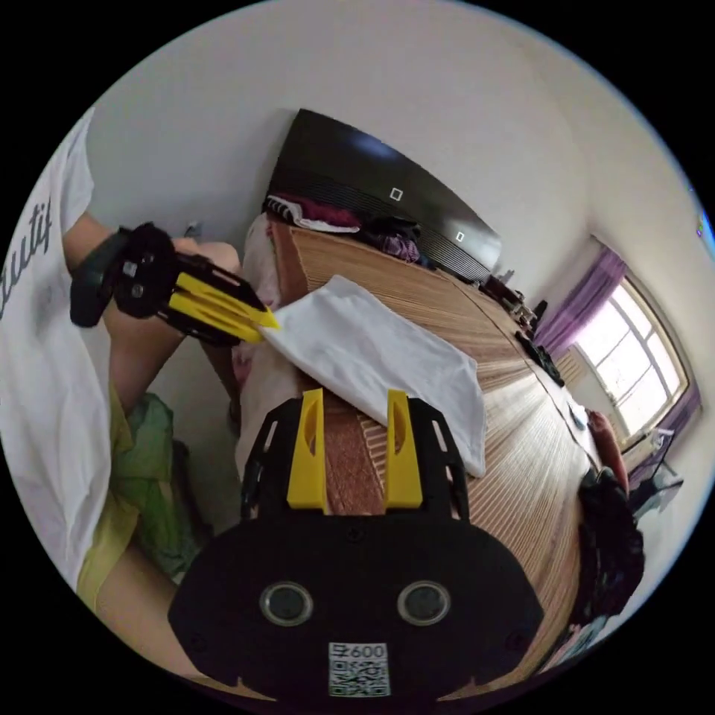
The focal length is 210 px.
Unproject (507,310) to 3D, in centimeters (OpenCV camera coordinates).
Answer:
(244.5, -94.8, 283.8)

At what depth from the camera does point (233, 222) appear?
1.481 m

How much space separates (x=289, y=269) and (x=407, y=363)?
515mm

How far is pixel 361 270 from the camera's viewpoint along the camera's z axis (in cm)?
95.7

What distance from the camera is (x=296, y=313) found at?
0.509m

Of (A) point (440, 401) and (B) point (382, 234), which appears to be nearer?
(A) point (440, 401)

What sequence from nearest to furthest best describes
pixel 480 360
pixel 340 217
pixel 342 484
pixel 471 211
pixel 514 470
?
pixel 342 484, pixel 514 470, pixel 480 360, pixel 340 217, pixel 471 211

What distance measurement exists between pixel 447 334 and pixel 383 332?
42.9 cm

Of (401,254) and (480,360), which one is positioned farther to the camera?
(401,254)

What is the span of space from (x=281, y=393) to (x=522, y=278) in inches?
206.46

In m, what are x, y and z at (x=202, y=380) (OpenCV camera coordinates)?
(-1.004, 0.079, 1.147)

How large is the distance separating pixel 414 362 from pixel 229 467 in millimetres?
1045

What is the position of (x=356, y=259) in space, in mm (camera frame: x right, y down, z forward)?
(-4, -583, 1041)

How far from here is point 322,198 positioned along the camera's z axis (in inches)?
58.17

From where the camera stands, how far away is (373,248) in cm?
136.9

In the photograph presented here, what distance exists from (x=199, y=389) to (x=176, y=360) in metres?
0.316

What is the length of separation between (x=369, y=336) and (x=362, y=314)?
9.7 centimetres

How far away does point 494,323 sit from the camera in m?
1.517

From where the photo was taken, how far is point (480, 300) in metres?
1.972

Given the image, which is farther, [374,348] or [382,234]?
[382,234]

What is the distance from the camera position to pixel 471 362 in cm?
69.5

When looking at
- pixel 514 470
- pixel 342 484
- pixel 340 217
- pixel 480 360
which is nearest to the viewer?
pixel 342 484

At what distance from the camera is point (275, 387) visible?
0.404 meters
